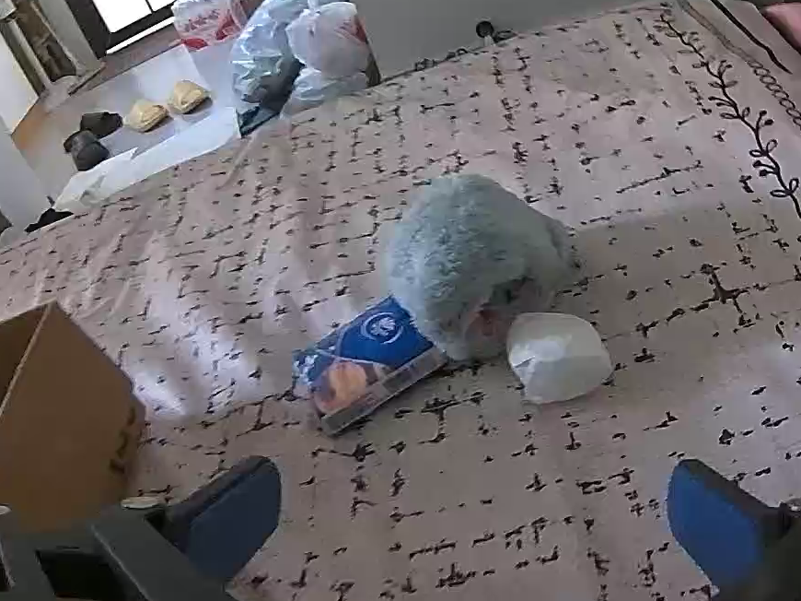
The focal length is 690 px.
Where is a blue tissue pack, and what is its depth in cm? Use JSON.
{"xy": [379, 351], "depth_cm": 35.3}
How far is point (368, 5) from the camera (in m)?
1.461
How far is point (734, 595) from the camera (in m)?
0.068
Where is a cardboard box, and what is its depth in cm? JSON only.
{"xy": [52, 409], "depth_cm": 30.8}
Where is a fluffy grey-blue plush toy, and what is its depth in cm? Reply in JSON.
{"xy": [471, 260], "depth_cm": 31.6}
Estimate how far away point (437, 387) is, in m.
0.356
